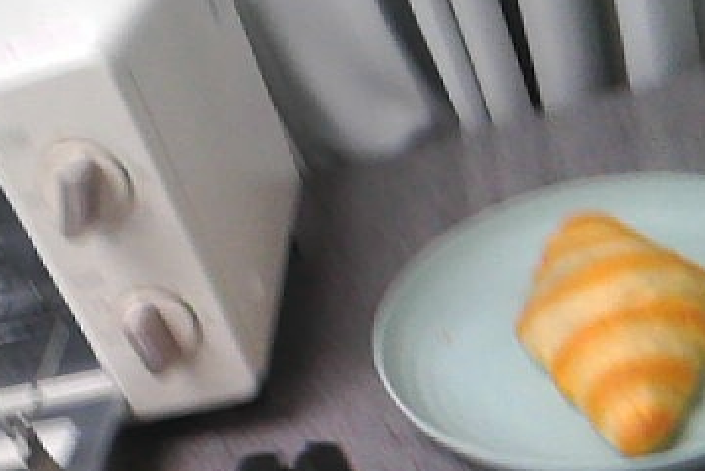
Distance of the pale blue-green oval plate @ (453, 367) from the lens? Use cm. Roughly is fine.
45 centimeters

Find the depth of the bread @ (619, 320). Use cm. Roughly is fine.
38 centimeters

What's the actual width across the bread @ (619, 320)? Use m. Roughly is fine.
0.08 meters

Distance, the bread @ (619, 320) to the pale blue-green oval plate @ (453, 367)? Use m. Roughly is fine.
0.09 meters

